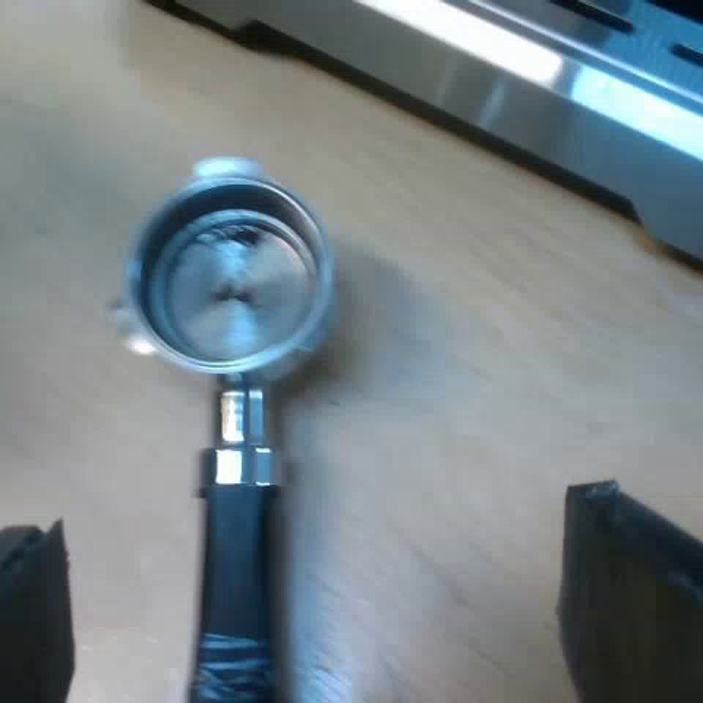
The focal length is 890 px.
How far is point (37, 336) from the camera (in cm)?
32.1
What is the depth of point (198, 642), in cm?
25.3
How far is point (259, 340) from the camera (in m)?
0.263
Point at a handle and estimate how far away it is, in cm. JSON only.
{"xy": [233, 672], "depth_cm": 24.8}
